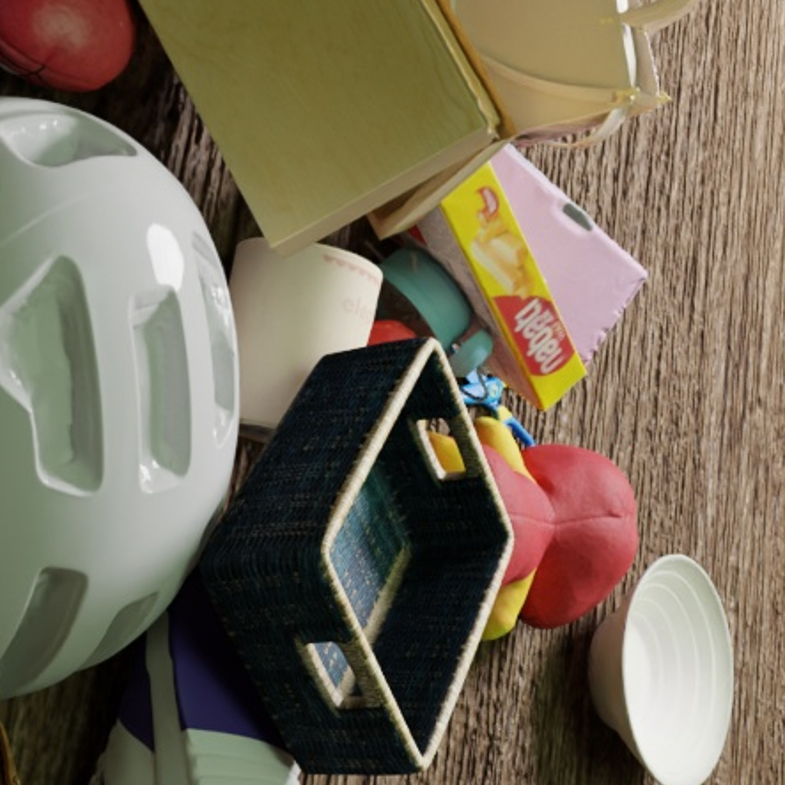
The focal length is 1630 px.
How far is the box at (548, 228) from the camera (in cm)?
112.7
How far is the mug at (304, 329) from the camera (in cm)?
92.8
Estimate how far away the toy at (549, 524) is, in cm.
107.7
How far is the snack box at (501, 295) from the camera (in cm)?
101.3
